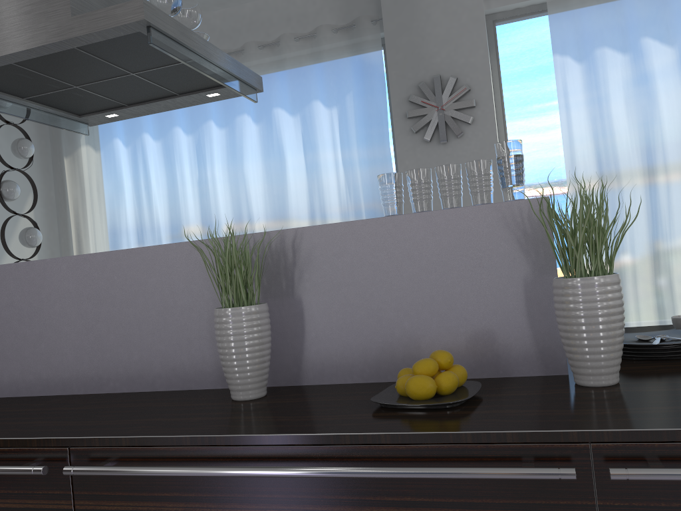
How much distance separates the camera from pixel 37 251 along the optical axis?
4.51 m

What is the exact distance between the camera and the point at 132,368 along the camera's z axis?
184 centimetres

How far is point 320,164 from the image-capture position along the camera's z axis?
4.80 metres

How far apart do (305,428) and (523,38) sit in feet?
13.5

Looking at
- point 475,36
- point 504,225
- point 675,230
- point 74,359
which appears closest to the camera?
point 504,225

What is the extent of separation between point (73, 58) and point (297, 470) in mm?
1792

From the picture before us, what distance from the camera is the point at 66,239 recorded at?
5.53 m

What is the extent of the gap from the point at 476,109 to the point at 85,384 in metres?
3.38

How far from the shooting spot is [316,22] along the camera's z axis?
4.84 meters

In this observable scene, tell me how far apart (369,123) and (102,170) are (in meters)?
2.51

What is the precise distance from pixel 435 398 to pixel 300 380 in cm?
49

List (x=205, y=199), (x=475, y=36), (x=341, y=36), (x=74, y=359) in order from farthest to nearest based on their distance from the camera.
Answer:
(x=205, y=199)
(x=341, y=36)
(x=475, y=36)
(x=74, y=359)

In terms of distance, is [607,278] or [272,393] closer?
[607,278]

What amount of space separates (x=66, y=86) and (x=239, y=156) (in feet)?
8.39

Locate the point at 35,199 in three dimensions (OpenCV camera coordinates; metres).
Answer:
(-2.35, -0.43, 4.55)

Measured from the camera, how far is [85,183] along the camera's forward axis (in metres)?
5.46

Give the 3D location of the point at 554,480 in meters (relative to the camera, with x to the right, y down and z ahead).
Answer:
(0.37, 0.39, 1.03)

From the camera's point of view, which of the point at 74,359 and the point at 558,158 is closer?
the point at 74,359

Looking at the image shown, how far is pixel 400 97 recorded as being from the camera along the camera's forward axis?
4.49 m

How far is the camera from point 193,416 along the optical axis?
142 cm

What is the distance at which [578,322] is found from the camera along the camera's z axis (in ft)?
4.26

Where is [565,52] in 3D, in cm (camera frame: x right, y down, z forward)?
(161, -145, 423)

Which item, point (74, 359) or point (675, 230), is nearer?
point (74, 359)
